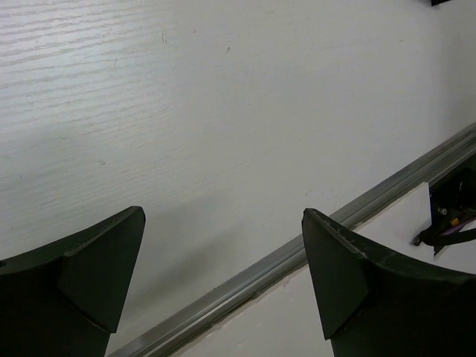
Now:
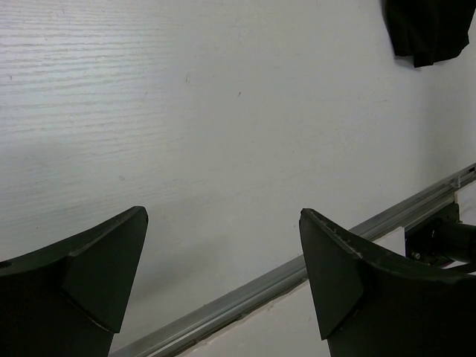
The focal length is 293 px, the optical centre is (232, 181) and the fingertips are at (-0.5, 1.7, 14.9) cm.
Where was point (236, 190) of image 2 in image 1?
[237, 161]
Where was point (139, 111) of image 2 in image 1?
[111, 82]
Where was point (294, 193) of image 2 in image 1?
[302, 157]
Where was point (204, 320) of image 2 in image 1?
[218, 302]
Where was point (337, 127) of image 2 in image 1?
[346, 78]
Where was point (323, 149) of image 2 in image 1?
[332, 104]
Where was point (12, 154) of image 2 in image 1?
out of view
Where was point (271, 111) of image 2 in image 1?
[267, 66]
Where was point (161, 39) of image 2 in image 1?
out of view
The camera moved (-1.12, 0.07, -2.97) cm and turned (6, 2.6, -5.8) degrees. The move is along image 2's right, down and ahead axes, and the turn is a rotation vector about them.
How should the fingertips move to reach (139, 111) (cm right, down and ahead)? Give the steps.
Same point in image 1: (111, 82)
Lens distortion: small
With the camera's turn undone = (111, 82) rotated by (-6, -2.6, 5.8) degrees = (108, 101)
Disparity in x = 108 − 139 = -31 px
Pixels from centre = 108 − 232 = -124 px
Depth = (focal length × move right − pixels from centre × move ahead) ÷ disparity = (293 × (-1.12) − (-124) × (-2.97)) ÷ (-31) = (-328.16 − 368.28) ÷ (-31) = -696.44 ÷ (-31) = 22.5 cm
Right of the camera = (x − centre x) × depth ÷ focal length = (139 − 232) × 22.5 ÷ 293 = -7.1 cm
Down from the camera = (y − centre y) × depth ÷ focal length = (111 − 181) × 22.5 ÷ 293 = -5.4 cm
Offset = (right, down, depth) − fingertips = (-7.1, -5.4, 22.5) − (-0.5, 1.7, 14.9) = (-6.6, -7.1, 7.6) cm
Between the fingers? no
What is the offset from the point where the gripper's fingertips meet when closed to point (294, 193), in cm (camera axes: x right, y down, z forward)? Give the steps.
Same point in image 1: (302, 157)
Lens distortion: small
With the camera's turn undone = (302, 157) rotated by (-6, -2.6, 5.8) degrees = (288, 194)
Disparity in x = 288 − 294 = -6 px, too small to triangulate
Depth by eye ≈ 32.0 cm
Right of the camera = (x − centre x) × depth ÷ focal length = (294 − 232) × 32.0 ÷ 293 = 6.8 cm
Down from the camera = (y − centre y) × depth ÷ focal length = (193 − 181) × 32.0 ÷ 293 = 1.3 cm
Offset = (right, down, depth) − fingertips = (6.8, 1.3, 32.0) − (-0.5, 1.7, 14.9) = (7.3, -0.4, 17.1) cm
Between the fingers? no
